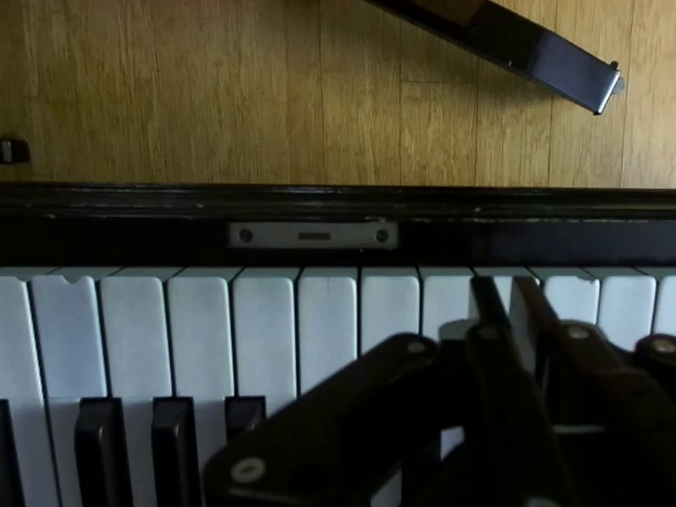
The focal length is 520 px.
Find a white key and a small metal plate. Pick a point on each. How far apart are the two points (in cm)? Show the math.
White key: pixel (265, 284), depth: about 19.2 cm
Small metal plate: pixel (252, 234), depth: about 20.8 cm
Offset across the image: about 2.1 cm
Depth offset = 20.8 - 19.2 = 1.6 cm
Straight-line distance = sqrt(offset across the image^2 + depth offset^2) = sqrt(2.1^2 + 1.6^2) = 2.6 cm
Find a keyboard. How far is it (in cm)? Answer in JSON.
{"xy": [161, 335], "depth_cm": 19.3}
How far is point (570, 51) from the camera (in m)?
0.779
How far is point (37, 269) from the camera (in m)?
0.196
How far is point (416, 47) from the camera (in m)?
0.876
